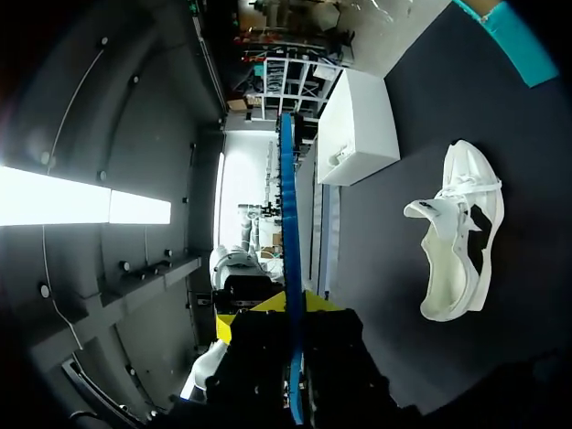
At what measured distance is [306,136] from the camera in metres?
3.705

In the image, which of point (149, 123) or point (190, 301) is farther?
point (190, 301)

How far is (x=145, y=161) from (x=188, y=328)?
14.545ft

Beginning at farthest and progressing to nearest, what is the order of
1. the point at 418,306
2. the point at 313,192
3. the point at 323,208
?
the point at 313,192
the point at 323,208
the point at 418,306

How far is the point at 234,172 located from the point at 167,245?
8.199 ft

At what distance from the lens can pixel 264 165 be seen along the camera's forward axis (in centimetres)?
479.5

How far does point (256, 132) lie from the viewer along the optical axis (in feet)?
15.810

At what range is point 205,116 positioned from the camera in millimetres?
4346

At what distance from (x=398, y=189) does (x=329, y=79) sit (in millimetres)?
3401

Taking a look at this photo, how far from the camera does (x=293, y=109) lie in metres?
4.448

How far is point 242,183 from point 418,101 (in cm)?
477.6

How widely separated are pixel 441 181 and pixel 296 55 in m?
3.315

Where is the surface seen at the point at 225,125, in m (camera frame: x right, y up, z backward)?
(-1.717, 2.490, -4.807)

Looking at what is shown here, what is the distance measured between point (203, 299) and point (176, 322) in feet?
16.333

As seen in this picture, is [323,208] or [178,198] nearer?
[323,208]

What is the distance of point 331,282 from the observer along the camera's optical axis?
981 mm

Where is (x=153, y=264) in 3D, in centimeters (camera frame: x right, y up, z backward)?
(-261.9, -95.1, -302.0)

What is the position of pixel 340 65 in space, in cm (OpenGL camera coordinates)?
(86.8, 251.9, -240.9)

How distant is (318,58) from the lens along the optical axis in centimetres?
239.8

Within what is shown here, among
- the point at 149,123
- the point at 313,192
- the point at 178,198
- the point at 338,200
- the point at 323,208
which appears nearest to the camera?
the point at 338,200

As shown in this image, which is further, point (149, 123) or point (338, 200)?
point (149, 123)

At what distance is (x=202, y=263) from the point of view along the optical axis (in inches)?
185.95

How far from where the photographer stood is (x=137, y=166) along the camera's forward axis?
246.6 centimetres
